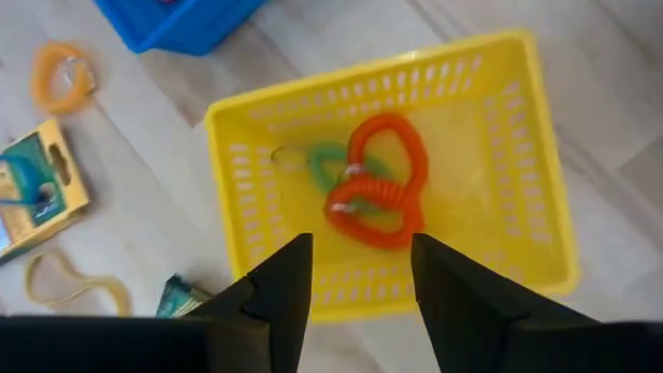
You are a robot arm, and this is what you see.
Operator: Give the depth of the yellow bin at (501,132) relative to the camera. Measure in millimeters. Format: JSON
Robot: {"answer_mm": 179}
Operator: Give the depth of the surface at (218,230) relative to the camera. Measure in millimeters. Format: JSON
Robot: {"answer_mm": 234}
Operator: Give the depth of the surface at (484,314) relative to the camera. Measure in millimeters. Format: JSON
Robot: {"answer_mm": 65}
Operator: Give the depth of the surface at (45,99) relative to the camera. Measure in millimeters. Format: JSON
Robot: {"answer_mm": 255}
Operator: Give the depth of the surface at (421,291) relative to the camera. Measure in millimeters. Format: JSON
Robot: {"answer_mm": 95}
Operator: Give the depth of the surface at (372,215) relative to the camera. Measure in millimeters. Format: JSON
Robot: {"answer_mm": 207}
